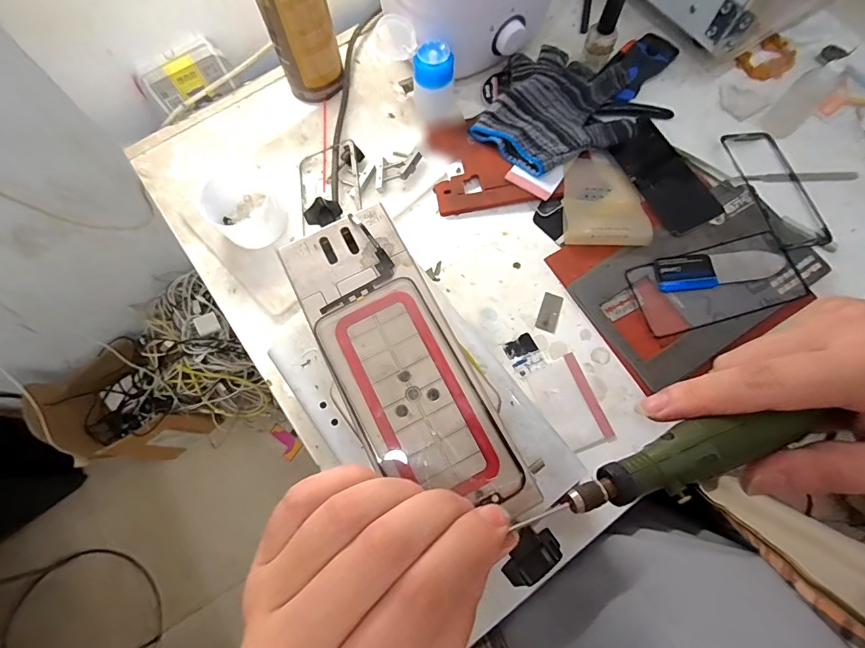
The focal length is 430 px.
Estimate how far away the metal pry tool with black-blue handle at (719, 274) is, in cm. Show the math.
Edge pixels: (654, 276), (786, 262)
Physical size ≈ 12.7 cm
Apparent size = sqrt((786 - 654)^2 + (276 - 262)^2) = 133 px
Depth = focal length * physical size / apparent size = 430 * 12.7 / 133 = 41.1 cm
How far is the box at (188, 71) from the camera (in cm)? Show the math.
Edge pixels: (146, 98), (216, 47)
Physical size ≈ 9.6 cm
Apparent size = sqrt((216 - 146)^2 + (98 - 47)^2) = 87 px
Depth = focal length * physical size / apparent size = 430 * 9.6 / 87 = 47.4 cm
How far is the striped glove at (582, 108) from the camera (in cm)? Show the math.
Edge pixels: (467, 133), (650, 57)
Physical size ≈ 21.1 cm
Apparent size = sqrt((650 - 467)^2 + (133 - 57)^2) = 198 px
Depth = focal length * physical size / apparent size = 430 * 21.1 / 198 = 45.8 cm
